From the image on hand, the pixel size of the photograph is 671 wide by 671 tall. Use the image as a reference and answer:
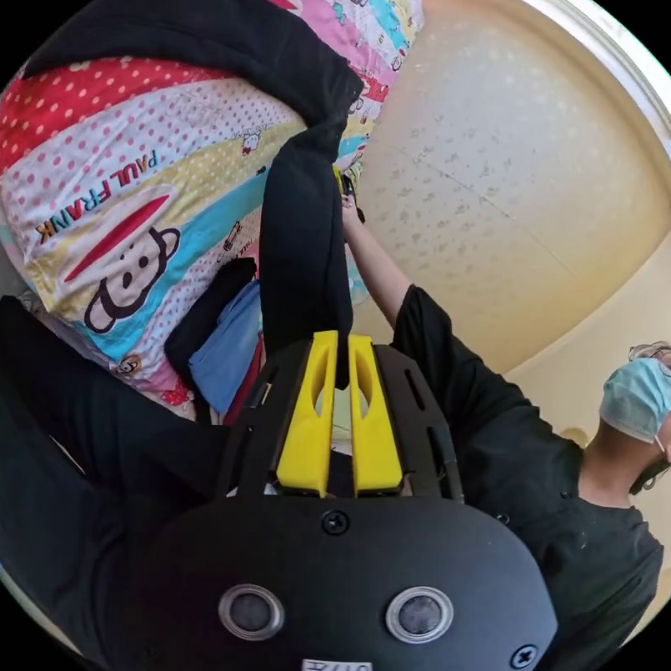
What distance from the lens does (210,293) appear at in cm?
44.3

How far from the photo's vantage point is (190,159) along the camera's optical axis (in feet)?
0.756

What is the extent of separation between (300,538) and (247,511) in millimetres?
15

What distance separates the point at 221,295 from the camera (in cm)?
46.3

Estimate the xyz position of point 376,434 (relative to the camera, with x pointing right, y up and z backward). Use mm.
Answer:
(13, -33, -73)

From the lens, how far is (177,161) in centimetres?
21.2

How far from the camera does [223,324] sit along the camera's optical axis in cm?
47.6

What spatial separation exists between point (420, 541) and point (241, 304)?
0.545 m

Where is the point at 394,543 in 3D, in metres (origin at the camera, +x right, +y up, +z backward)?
(0.013, -0.048, -0.040)

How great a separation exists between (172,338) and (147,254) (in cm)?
17.1

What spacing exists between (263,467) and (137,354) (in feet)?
1.241

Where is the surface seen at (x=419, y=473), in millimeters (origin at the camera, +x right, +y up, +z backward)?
(25, -41, -60)

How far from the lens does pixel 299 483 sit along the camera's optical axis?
0.197ft

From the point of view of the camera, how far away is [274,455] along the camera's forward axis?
0.066 metres

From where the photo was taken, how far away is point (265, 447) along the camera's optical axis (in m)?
0.068

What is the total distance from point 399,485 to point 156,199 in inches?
14.25

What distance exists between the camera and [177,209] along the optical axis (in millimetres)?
263
